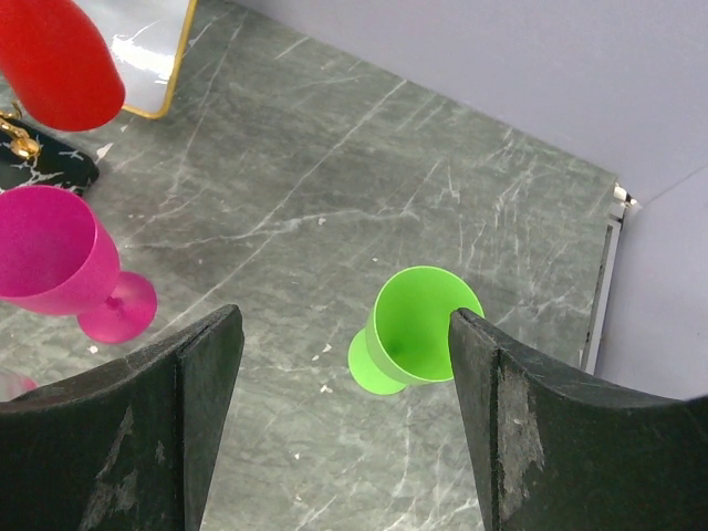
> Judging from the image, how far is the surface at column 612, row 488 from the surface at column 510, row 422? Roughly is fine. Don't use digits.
Three centimetres.
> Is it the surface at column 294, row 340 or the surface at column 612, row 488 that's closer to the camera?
The surface at column 612, row 488.
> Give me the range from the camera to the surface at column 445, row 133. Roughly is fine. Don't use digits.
Fifty-eight centimetres.
